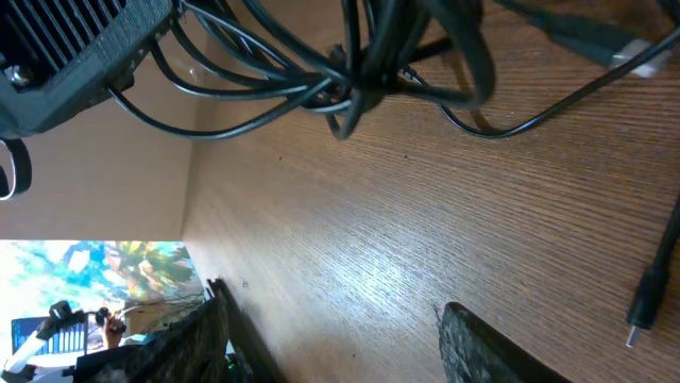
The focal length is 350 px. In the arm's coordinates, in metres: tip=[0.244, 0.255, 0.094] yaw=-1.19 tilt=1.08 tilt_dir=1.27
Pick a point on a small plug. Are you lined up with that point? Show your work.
Small plug: pixel (645, 303)
Spot straight below the gripper: (532, 290)
Gap right in the picture ≈ 0.040 m
Gap up in the picture ≈ -0.001 m
Picture right, in the arm's axes = (cos(yaw), sin(yaw)) = (cos(-1.19), sin(-1.19)) = (0.372, -0.928)
Picture up, in the arm's axes = (-sin(yaw), cos(yaw)) = (0.928, 0.372)
Move = gap right × picture right + gap up × picture up = 0.040 × (0.372, -0.928) + (-0.001) × (0.928, 0.372) = (0.014, -0.037) m
Goal = tip + move = (0.244, 0.255) + (0.014, -0.037) = (0.258, 0.218) m
Distance to move = √(0.014² + (-0.037)²) = 0.040 m
Lined up (within 0.02 m)? 0.040 ≥ 0.02, so no
